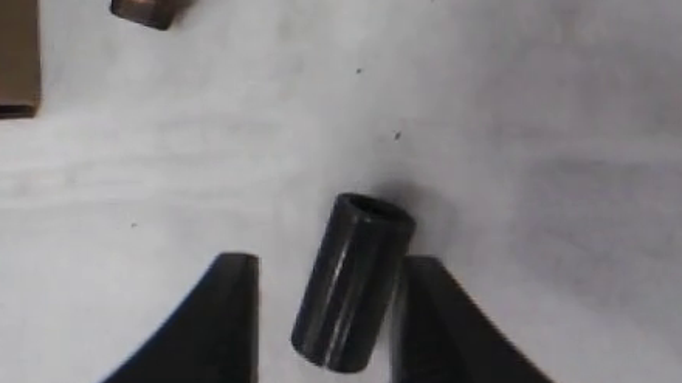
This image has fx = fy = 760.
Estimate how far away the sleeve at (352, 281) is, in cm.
15.5
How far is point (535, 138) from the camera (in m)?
0.153
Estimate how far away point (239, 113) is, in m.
0.183
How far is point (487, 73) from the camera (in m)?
0.157
